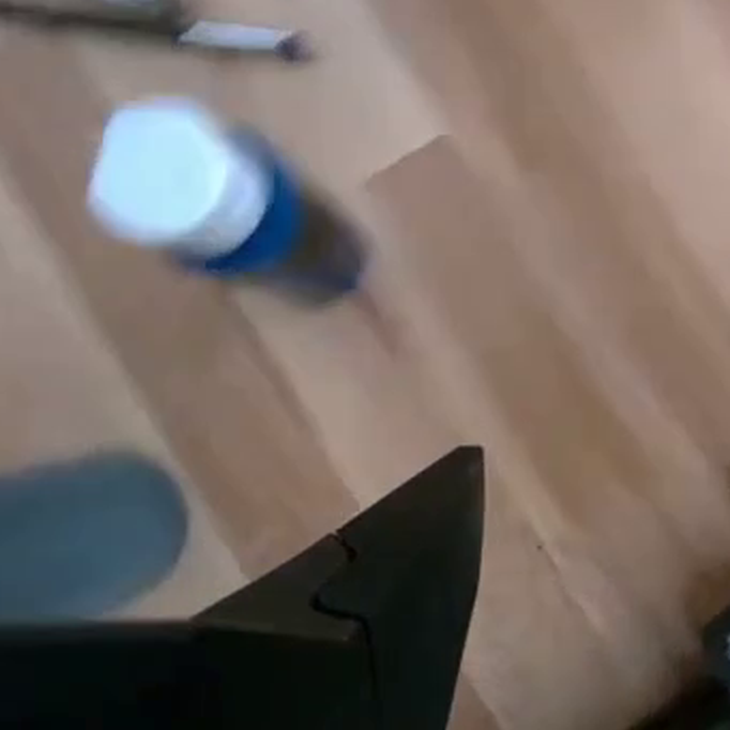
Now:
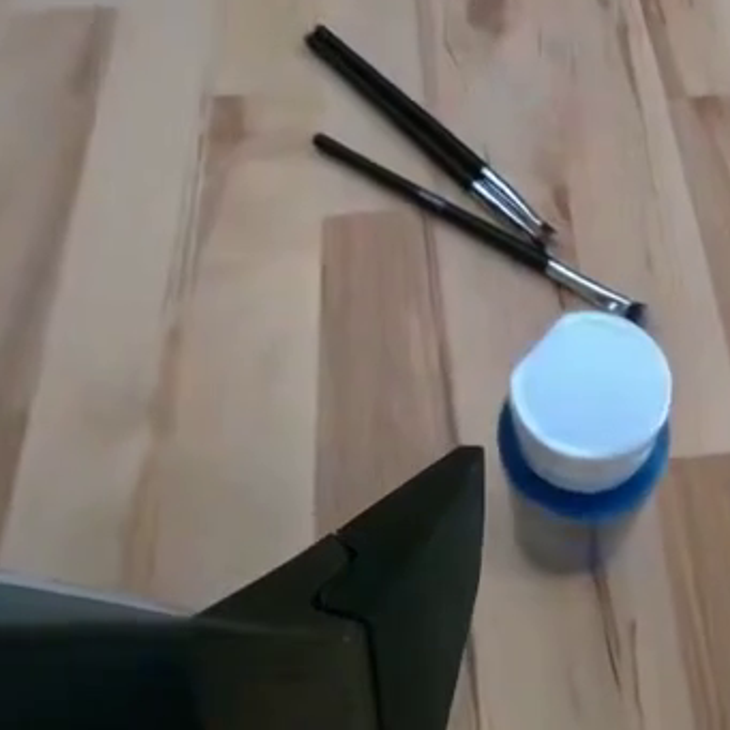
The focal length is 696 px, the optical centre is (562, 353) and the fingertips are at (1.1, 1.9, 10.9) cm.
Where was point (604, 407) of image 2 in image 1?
[181, 185]
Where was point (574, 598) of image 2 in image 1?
[345, 318]
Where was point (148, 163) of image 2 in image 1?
out of view
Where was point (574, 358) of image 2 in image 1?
[139, 154]
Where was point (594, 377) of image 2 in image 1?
[162, 164]
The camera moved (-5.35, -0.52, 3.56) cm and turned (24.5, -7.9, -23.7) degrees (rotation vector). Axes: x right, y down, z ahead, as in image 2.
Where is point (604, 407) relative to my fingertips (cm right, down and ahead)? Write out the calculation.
Match in image 1: (181, 185)
Lens distortion: small
With the camera's turn undone = (181, 185) rotated by (-24.5, 7.9, 23.7) degrees = (341, 373)
Shift in x = 341 - 604 = -263 px
Pixels from centre = 341 - 562 = -221 px
Depth = (focal length × move right - pixels from centre × move ahead) / shift = (696 × (-5.35) - (-221) × 3.56) / (-263) = (-3723.6 - (-786.76)) / (-263) = -2936.84 / (-263) = 11.2 cm
Right of the camera = (x - centre x) × depth / focal length = (604 - 562) × 11.2 / 696 = 0.7 cm
Down from the camera = (y - centre y) × depth / focal length = (407 - 353) × 11.2 / 696 = 0.9 cm
Offset = (right, down, depth) - fingertips = (0.7, 0.9, 11.2) - (1.1, 1.9, 10.9) = (-0.4, -1.0, 0.3) cm
Between the fingers? maybe
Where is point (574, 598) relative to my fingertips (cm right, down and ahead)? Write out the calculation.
Match in image 1: (345, 318)
Lens distortion: small
With the camera's turn undone = (345, 318) rotated by (-24.5, 7.9, 23.7) degrees = (408, 547)
Shift in x = 408 - 574 = -166 px
Pixels from centre = 408 - 562 = -154 px
Depth = (focal length × move right - pixels from centre × move ahead) / shift = (696 × (-5.35) - (-154) × 3.56) / (-166) = (-3723.6 - (-548.24)) / (-166) = -3175.36 / (-166) = 19.1 cm
Right of the camera = (x - centre x) × depth / focal length = (574 - 562) × 19.1 / 696 = 0.3 cm
Down from the camera = (y - centre y) × depth / focal length = (598 - 353) × 19.1 / 696 = 6.7 cm
Offset = (right, down, depth) - fingertips = (0.3, 6.7, 19.1) - (1.1, 1.9, 10.9) = (-0.8, 4.8, 8.2) cm
Between the fingers? no
